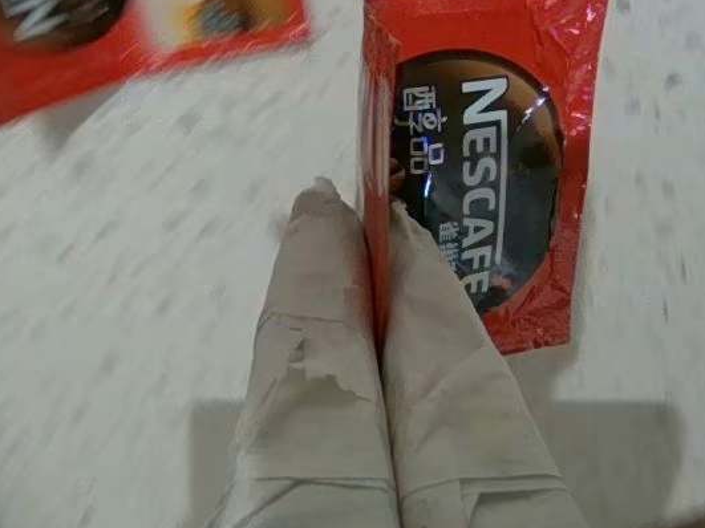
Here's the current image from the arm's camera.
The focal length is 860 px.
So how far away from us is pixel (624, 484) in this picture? I'd say 0.201 metres.
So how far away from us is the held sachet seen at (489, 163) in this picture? I'd say 0.158 metres.
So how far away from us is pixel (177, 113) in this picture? I'd say 0.178 metres.
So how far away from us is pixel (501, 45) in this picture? I'd say 0.152 metres.
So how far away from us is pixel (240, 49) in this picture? I'd say 0.168 metres.
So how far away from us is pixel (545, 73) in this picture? I'd say 0.155 metres.
